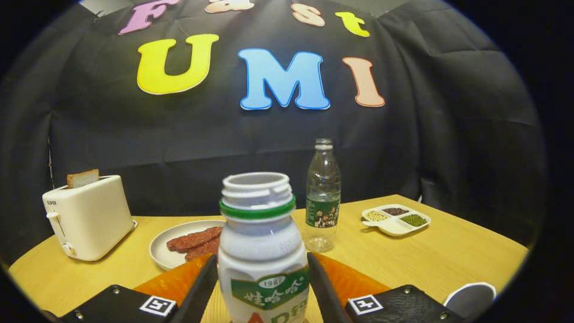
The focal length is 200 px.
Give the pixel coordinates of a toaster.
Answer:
(87,217)

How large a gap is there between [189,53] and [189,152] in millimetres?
449

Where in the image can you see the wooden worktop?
(433, 262)

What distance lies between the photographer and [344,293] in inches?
3.02

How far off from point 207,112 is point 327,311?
0.669 metres

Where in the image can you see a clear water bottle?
(323, 196)

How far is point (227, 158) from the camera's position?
0.628m

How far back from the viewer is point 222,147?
0.622 metres

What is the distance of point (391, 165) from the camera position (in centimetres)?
81.9

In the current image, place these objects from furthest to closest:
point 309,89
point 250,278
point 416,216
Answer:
point 309,89 > point 416,216 > point 250,278

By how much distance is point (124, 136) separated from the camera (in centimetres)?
50.3

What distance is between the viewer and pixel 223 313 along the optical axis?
134 mm

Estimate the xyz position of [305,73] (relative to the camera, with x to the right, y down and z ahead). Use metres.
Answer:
(0.082, -0.407, 0.708)

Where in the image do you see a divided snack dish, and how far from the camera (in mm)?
(396, 219), 376 mm

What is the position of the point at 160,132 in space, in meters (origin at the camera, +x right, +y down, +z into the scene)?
(-0.417, -0.126, 0.552)

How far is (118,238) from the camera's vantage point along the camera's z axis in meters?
0.262

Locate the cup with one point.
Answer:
[469, 299]

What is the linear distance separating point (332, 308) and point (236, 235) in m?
0.068

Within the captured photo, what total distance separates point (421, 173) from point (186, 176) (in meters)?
1.067

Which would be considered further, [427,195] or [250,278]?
[427,195]

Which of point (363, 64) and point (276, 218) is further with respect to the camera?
point (363, 64)

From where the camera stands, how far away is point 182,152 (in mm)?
579
